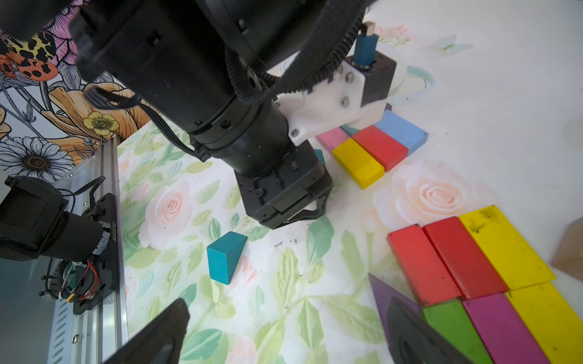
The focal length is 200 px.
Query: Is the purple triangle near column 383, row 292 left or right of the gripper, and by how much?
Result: right 76 mm
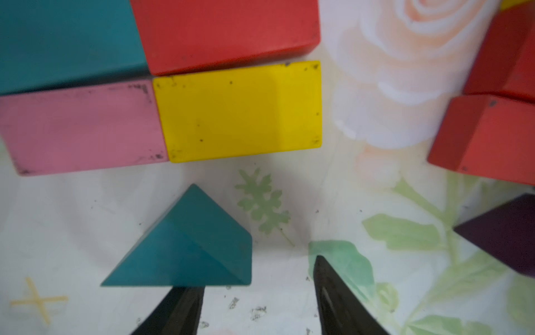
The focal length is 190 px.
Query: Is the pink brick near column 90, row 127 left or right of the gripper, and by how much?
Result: left 64 mm
